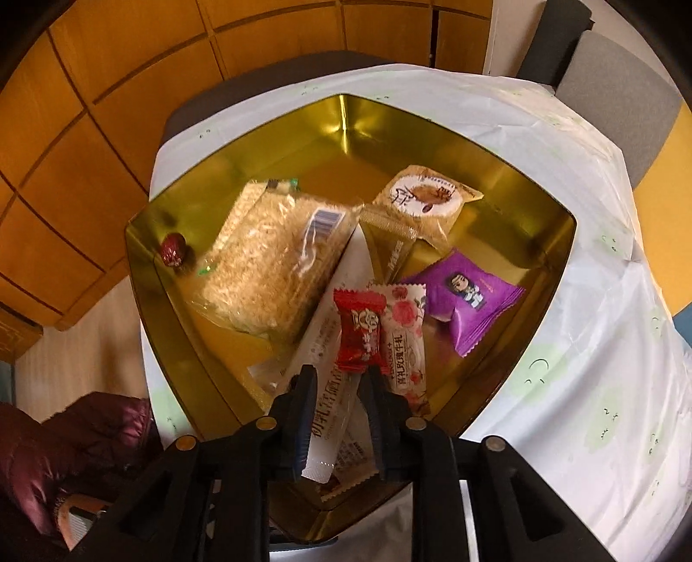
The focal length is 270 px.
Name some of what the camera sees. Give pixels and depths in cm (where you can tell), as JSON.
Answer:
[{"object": "rice-crisp bar", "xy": [268, 259], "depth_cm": 15.7}, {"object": "gold-lined tin box", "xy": [510, 181], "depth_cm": 17.1}, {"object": "round cake pack", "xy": [424, 199], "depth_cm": 18.2}, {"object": "purple packet", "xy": [471, 294], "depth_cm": 13.2}, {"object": "maroon jacket", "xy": [65, 441]}, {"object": "small red candy", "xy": [359, 330], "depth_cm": 13.6}]

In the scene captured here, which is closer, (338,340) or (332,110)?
(338,340)

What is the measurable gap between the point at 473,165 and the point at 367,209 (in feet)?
0.36

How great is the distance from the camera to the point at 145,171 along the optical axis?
58.2 centimetres

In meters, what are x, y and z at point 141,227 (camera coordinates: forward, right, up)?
(0.192, -0.186, 0.070)

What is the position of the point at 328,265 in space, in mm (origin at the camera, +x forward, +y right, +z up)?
(157, -6, 21)

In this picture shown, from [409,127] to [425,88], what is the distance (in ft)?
0.76

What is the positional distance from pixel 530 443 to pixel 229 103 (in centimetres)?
64.0

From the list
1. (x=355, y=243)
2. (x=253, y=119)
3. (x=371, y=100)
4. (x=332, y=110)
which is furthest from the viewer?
(x=253, y=119)

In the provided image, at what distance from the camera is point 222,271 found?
0.525 feet

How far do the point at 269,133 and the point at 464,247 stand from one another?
218 millimetres

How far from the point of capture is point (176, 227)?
22.3 cm

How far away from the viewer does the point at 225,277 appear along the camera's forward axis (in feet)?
0.52

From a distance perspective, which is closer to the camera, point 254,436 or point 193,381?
point 254,436

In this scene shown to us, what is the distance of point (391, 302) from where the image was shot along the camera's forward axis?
147mm

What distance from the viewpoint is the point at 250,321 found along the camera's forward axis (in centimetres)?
14.6

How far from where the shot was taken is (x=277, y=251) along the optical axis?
159 mm

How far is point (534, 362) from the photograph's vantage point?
14.3 centimetres
